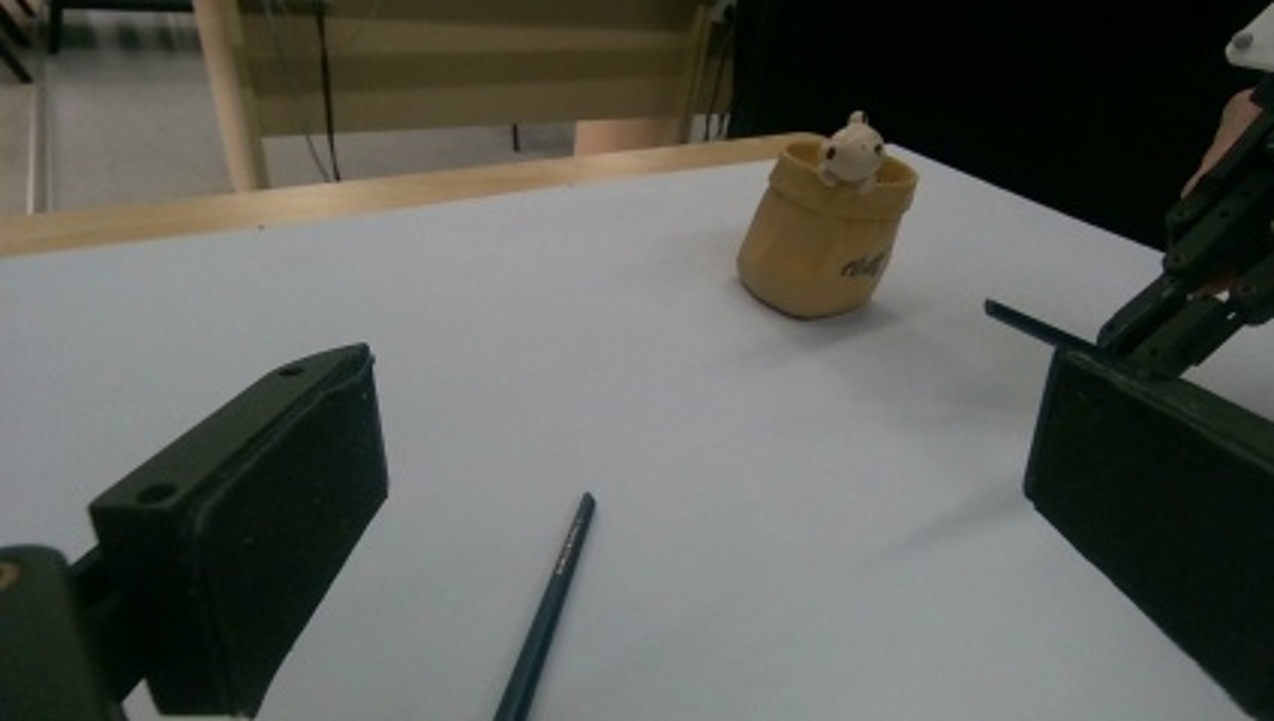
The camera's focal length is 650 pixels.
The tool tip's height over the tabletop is 11.0 centimeters.
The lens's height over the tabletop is 17.4 centimeters.
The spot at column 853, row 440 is 0.0 centimeters above the tabletop.
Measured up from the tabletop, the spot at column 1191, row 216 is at 10.1 centimeters.
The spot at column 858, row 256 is 3.9 centimeters above the tabletop.
